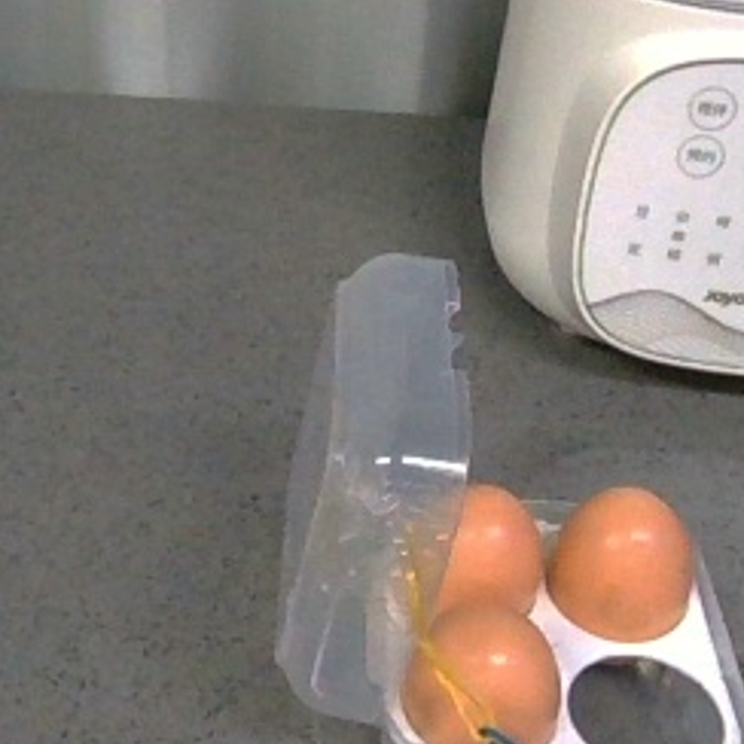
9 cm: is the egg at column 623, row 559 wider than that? nope
